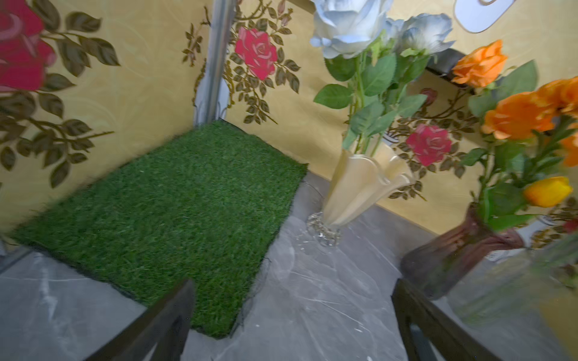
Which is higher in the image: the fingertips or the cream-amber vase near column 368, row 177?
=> The cream-amber vase near column 368, row 177 is higher in the image.
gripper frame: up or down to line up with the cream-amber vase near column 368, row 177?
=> In the end effector's frame, the vertical direction toward the cream-amber vase near column 368, row 177 is down.
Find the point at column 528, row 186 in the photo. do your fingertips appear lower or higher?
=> The fingertips are lower in the photo.
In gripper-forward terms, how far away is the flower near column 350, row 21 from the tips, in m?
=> Measured along the approach axis, the fingertips are short of the flower near column 350, row 21 by 0.149 metres.
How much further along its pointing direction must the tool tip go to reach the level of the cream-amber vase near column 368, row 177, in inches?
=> The cream-amber vase near column 368, row 177 lies ahead of the gripper tips, along the gripper axis, by 9.4 inches.
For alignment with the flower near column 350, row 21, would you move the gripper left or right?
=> The flower near column 350, row 21 is positioned to the gripper's right.
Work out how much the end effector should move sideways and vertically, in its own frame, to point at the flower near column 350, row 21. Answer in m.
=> The in-plane displacement from the gripper axis to the flower near column 350, row 21 amounts to 0.052 metres to the right and 0.120 metres up.
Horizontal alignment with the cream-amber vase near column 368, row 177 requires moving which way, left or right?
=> The side of the gripper that the cream-amber vase near column 368, row 177 is on is the right.
